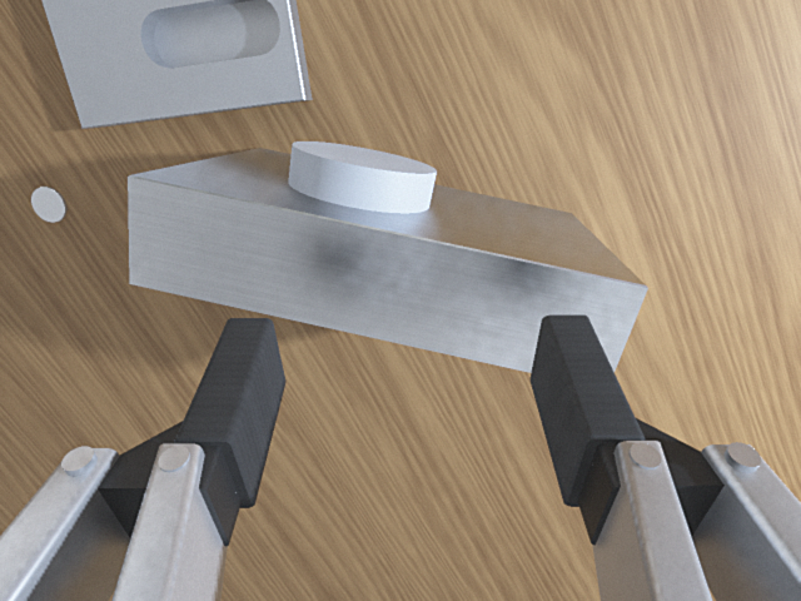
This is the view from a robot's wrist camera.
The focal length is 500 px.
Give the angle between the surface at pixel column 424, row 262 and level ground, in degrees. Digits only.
0
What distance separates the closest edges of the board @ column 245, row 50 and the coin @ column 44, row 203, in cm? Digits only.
4
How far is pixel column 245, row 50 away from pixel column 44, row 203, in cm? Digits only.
13
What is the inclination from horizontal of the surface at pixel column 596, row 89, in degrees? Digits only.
0
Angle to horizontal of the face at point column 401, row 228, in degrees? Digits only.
89
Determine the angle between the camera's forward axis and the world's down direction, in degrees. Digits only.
22
